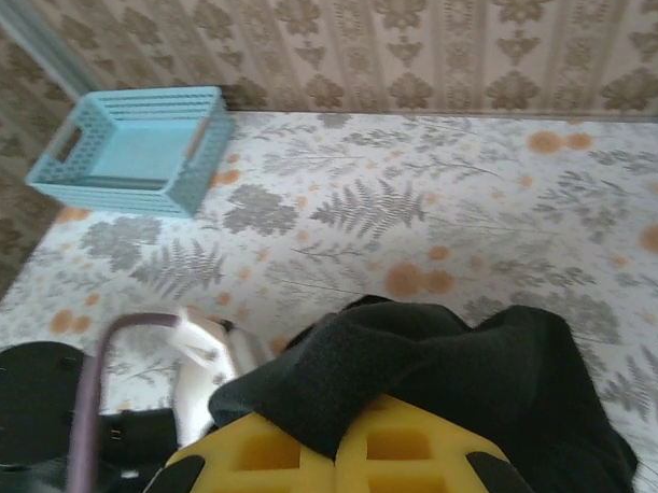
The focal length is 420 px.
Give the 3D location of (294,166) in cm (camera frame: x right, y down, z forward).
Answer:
(-5.3, -12.3, 64.8)

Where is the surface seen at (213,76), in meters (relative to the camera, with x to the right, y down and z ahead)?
(-0.200, -0.294, 0.723)

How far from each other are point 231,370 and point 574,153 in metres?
0.508

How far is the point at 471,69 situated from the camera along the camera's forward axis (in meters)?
0.566

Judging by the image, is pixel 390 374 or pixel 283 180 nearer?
pixel 390 374

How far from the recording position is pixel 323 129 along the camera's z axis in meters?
0.669

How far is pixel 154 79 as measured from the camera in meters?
0.772

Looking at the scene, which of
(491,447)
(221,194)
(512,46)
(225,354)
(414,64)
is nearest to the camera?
(491,447)

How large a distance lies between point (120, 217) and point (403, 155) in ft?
1.547

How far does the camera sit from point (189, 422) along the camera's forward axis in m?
0.259

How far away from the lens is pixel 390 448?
0.073 metres

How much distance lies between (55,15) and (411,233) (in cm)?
70.2

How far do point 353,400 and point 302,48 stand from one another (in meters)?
0.633

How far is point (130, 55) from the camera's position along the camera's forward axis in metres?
0.735

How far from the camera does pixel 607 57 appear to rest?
49.7cm

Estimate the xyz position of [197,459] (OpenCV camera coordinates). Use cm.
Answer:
(-2.0, 3.2, 6.3)

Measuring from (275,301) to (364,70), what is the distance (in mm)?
362

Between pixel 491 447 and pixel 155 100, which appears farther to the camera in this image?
pixel 155 100

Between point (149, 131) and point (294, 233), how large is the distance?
0.394 m

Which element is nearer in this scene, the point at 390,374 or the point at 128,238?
the point at 390,374

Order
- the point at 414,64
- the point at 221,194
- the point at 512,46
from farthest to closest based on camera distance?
the point at 221,194
the point at 414,64
the point at 512,46

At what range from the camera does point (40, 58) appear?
74.8 cm

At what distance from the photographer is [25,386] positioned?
0.185 metres
